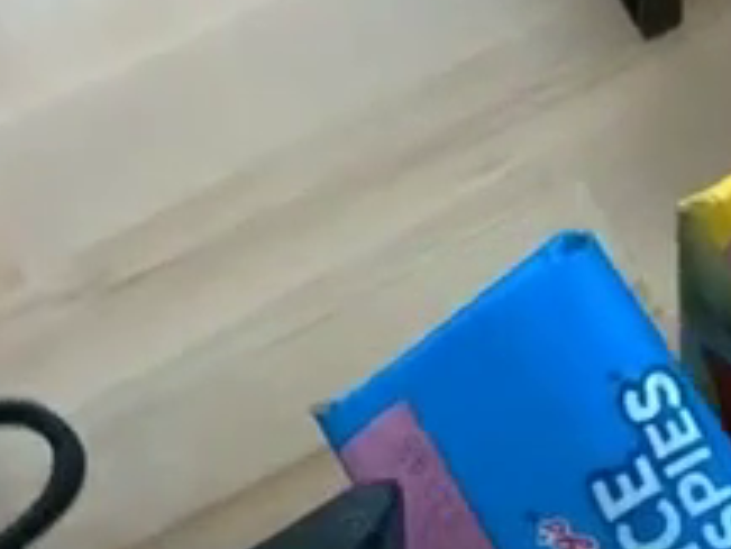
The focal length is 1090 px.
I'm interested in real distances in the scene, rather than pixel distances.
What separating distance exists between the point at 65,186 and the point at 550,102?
133mm

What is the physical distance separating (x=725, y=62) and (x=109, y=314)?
171mm

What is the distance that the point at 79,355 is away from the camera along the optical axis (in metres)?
0.30

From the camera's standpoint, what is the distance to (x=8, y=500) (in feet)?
0.94

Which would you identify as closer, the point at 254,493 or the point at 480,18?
the point at 254,493

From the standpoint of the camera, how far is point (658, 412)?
12.3cm

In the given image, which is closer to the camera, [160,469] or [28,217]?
[160,469]

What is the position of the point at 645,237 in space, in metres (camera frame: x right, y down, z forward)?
(0.068, -0.009, 0.260)

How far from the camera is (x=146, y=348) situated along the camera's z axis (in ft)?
0.95

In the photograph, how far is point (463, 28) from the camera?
0.972 feet

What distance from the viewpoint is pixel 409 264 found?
0.907ft

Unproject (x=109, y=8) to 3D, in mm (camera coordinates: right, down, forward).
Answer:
(-70, -75, 333)

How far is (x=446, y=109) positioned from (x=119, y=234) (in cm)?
9.2

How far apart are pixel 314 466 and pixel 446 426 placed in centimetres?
13.5

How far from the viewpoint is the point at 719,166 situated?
26.1cm

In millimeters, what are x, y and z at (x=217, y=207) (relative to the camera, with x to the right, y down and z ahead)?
(-37, -17, 299)

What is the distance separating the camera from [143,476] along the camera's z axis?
278 mm

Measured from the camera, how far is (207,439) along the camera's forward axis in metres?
0.28

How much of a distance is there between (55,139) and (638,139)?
16.0 cm

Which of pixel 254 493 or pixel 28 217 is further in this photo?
pixel 28 217

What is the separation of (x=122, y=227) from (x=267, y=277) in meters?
0.04
